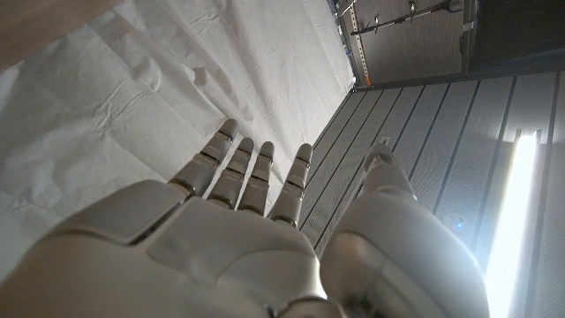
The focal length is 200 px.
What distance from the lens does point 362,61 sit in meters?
2.217

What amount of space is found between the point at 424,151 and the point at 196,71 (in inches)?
64.26

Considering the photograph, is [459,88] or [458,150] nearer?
[458,150]

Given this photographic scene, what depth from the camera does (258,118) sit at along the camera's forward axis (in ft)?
2.776

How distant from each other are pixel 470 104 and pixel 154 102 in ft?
6.963

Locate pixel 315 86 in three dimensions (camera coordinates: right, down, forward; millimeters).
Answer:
(202, -392, 1071)

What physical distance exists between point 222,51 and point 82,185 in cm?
59.1

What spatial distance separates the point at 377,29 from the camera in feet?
6.293

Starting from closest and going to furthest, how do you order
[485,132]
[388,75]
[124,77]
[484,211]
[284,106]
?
[124,77], [284,106], [484,211], [485,132], [388,75]

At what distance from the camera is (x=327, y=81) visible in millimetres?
1132

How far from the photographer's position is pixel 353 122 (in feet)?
7.055

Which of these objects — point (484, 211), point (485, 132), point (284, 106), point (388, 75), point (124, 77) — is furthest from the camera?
point (388, 75)

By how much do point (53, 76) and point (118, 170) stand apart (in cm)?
25.0

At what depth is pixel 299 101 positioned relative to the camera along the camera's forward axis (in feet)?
3.326

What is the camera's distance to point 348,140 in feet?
6.669

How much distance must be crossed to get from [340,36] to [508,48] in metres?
1.366

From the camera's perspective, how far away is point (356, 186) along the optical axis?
5.357 ft

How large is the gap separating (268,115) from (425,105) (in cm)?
163.5

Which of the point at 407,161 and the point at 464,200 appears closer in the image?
the point at 464,200

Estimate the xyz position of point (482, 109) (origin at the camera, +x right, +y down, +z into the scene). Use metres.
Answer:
(1.525, -0.377, 1.465)

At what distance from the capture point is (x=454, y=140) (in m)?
1.426

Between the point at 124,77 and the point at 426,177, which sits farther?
the point at 426,177

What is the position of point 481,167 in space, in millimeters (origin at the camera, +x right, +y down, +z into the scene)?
(1277, 22, 1231)
